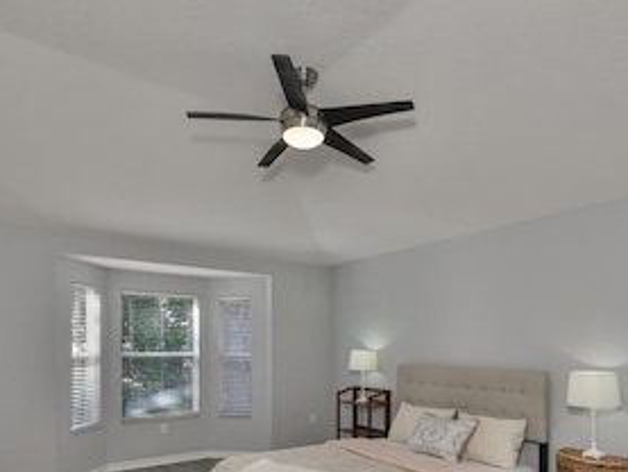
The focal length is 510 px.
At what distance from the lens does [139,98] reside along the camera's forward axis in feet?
12.0

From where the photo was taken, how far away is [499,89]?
3192 millimetres

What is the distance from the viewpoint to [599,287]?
3812 millimetres

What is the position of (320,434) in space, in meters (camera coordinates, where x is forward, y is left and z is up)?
(6.43, -0.11, -2.66)

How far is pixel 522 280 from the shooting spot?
439 cm

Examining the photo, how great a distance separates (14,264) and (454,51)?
4264 mm

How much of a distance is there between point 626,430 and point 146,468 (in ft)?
16.3

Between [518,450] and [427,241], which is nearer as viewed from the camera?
[518,450]

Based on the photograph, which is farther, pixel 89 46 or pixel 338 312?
pixel 338 312

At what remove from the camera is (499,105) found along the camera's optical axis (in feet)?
10.9

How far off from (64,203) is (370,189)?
8.80 ft

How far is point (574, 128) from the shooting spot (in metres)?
3.31

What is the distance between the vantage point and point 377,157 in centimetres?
422

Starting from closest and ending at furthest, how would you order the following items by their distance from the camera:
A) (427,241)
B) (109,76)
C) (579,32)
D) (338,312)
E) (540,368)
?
1. (579,32)
2. (109,76)
3. (540,368)
4. (427,241)
5. (338,312)

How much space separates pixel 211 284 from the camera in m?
6.67

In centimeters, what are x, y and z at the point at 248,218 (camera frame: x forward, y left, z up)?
(533, 63, 11)

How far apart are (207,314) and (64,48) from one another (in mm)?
4002

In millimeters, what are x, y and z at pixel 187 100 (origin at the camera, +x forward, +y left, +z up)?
(3693, 827, 849)

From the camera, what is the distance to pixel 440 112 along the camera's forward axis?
350 centimetres

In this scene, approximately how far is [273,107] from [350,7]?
3.58 ft

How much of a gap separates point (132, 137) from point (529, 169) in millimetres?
2914

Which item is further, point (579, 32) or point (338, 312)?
point (338, 312)

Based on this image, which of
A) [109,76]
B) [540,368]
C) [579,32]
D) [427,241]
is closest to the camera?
[579,32]
